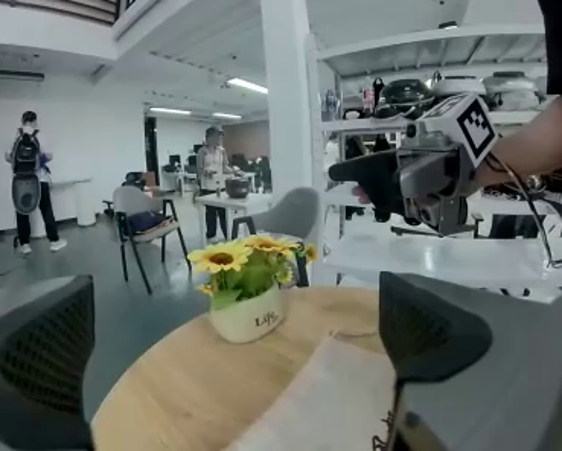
Comparing the spot at pixel column 194, row 346 and the spot at pixel column 113, row 73, the smaller distance from the camera belongs to the spot at pixel column 194, row 346.
The 3D distance between the spot at pixel column 404, row 19 and the spot at pixel column 194, row 346 comes to 342 cm.
The estimated distance from the spot at pixel column 329, row 217 to the spot at pixel column 87, row 200 is 345 cm.
The distance from the spot at pixel column 113, row 73 to the spot at pixel column 201, row 28 is 178 cm.
The camera is separated from the spot at pixel column 87, row 200 by 281 cm.
Seen from the camera, the spot at pixel column 201, row 28 lies at a depth of 197 cm.
Seen from the camera, the spot at pixel column 404, row 19 lies at a depth of 193 cm.
Relative to the camera, the spot at pixel column 329, row 217 sits at a depth of 203 cm.
